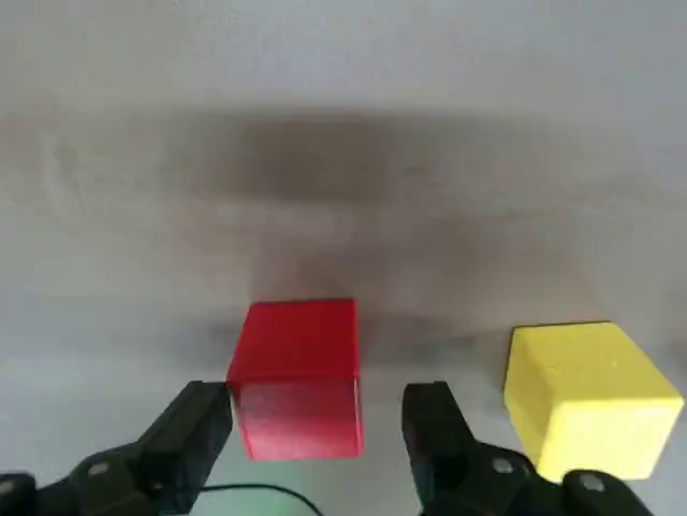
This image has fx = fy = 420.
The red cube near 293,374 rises 0.053 m from the table.
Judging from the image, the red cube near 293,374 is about 0.064 m long.
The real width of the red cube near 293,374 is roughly 0.046 m.
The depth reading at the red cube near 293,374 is 0.147 m.
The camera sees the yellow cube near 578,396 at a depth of 0.158 m.
